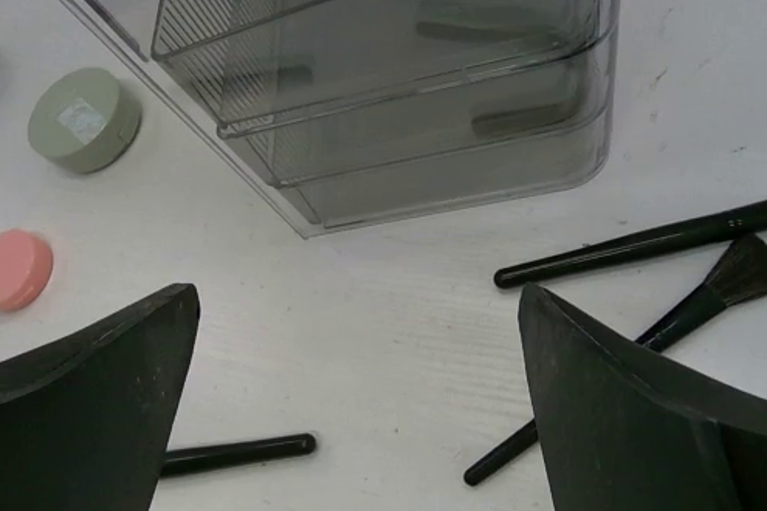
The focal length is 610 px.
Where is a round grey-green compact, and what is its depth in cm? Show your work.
Pixel: (84, 120)
Endpoints: (46, 159), (120, 85)
Size in pixels = √((120 − 46)² + (159 − 85)²) = 105 px
Real size ≈ 7.1 cm
Depth = focal length × real size ÷ size in pixels = 610 × 7.1 ÷ 105 = 41.2 cm
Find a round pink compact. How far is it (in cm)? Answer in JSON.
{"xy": [13, 267], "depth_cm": 39.9}
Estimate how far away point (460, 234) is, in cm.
33.3
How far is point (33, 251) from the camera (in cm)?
40.0
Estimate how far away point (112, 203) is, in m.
0.417
